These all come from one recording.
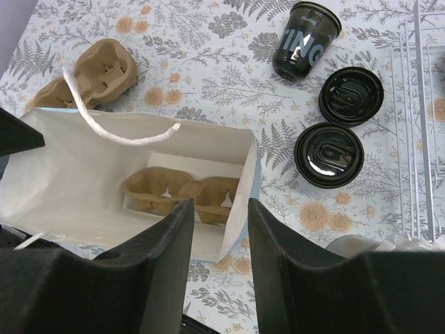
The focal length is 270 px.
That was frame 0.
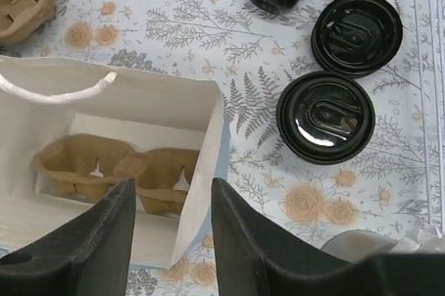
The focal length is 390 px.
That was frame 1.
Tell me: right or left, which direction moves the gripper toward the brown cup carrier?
left

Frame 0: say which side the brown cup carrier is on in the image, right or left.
left

